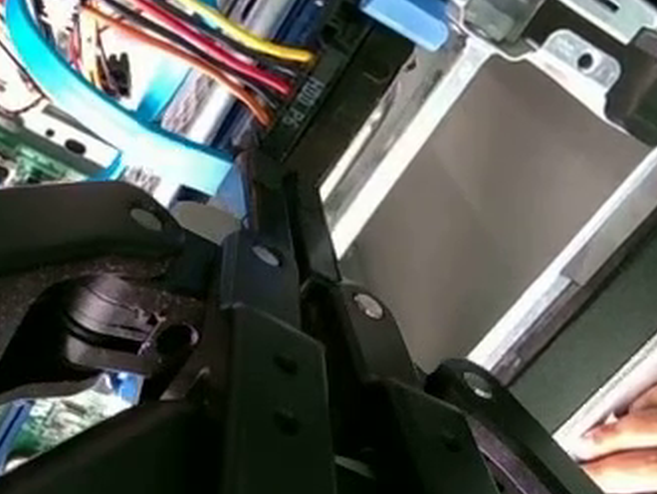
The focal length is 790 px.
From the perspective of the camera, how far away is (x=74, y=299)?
0.104 m

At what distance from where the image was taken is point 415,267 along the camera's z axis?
280mm

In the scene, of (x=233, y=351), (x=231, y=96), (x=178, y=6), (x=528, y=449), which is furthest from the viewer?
(x=231, y=96)

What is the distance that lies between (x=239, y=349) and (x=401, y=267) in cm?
20.3

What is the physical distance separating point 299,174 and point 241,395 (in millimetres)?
81

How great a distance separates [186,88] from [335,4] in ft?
0.241

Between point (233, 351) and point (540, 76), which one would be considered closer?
point (233, 351)

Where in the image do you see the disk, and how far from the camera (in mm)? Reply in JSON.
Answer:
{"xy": [303, 100], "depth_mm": 157}

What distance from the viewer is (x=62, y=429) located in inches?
14.75

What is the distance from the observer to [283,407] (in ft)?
0.281

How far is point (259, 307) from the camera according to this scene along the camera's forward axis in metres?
0.106

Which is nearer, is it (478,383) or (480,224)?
(478,383)

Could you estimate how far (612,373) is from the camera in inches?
7.24

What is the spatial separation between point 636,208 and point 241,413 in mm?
117

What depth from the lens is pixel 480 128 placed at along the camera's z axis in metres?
0.282

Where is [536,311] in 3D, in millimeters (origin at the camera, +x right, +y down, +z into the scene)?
(45, 14, 181)

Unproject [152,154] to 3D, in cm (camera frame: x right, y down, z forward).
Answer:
(-3.5, -1.9, 15.5)

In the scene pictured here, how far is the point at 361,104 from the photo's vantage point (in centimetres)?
16.8
